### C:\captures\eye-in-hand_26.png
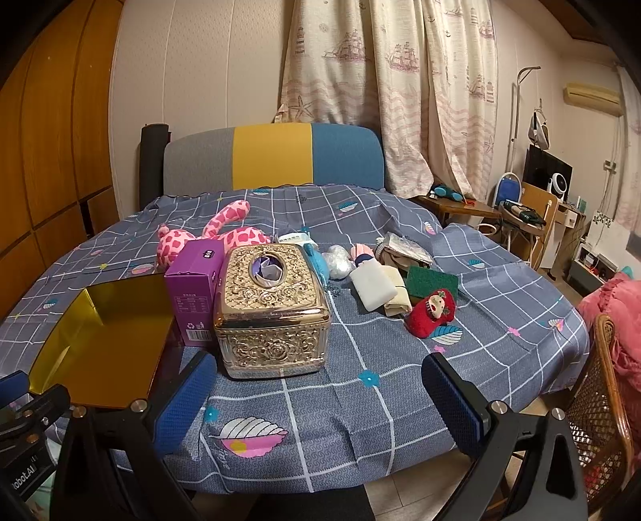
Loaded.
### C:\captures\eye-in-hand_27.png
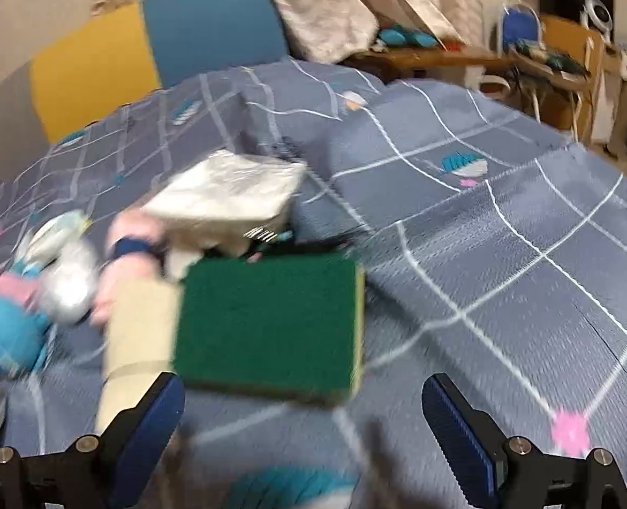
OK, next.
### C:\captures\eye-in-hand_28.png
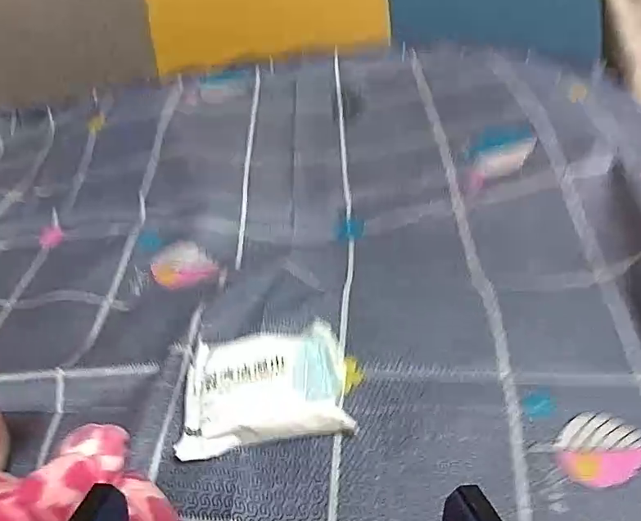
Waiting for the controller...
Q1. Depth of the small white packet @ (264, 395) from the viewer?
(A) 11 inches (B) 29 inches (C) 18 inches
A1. (A) 11 inches

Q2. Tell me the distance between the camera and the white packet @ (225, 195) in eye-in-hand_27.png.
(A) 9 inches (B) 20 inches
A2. (A) 9 inches

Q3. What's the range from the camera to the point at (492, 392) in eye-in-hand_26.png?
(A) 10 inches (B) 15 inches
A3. (A) 10 inches

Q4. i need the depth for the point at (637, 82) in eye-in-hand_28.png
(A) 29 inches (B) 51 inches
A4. (A) 29 inches

